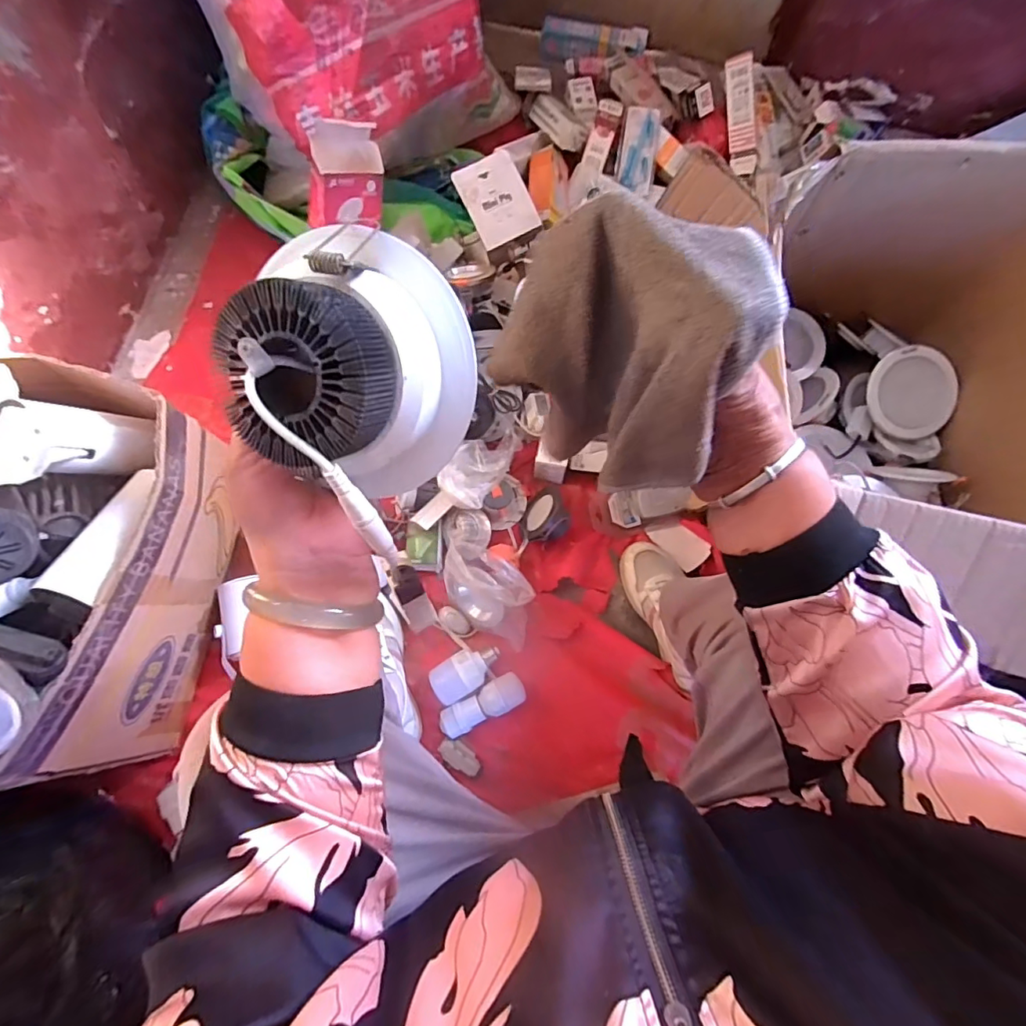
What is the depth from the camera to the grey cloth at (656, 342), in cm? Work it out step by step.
Edge pixels: (748, 228), (604, 489)
Real span parallel to the image plane ≈ 16.5 cm
Span in pixels = √((748 − 604)² + (489 − 228)²) = 298 px
Focal length ≈ 510 px
Depth = focal length × real span / span in pixels = 510 × 16.5 / 298 = 28.2 cm
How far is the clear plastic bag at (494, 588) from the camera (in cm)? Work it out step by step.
Edge pixels: (444, 522), (523, 643)
Real span parallel to the image plane ≈ 21.3 cm
Span in pixels = √((523 − 444)² + (643 − 522)²) = 145 px
Depth = focal length × real span / span in pixels = 510 × 21.3 / 145 = 74.9 cm
